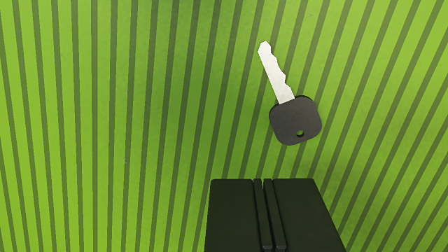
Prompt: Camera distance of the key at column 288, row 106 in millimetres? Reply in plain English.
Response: The key at column 288, row 106 appears at a camera distance of 149 millimeters.

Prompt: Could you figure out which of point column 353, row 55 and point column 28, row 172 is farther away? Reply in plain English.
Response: Between point column 353, row 55 and point column 28, row 172, the greater distance from the camera belongs to point column 28, row 172.

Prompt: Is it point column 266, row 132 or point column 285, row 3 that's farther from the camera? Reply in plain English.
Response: Between point column 266, row 132 and point column 285, row 3, the object deeper in the scene is point column 266, row 132.

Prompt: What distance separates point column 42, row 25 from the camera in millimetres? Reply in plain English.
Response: From the lens, point column 42, row 25 is about 144 millimeters away.

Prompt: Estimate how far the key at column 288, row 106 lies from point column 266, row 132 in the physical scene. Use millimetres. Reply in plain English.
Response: The actual distance between point column 266, row 132 and the key at column 288, row 106 is close to 19 millimeters.

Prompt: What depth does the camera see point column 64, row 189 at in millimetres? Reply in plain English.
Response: The z-distance from the camera to point column 64, row 189 is 183 millimeters.

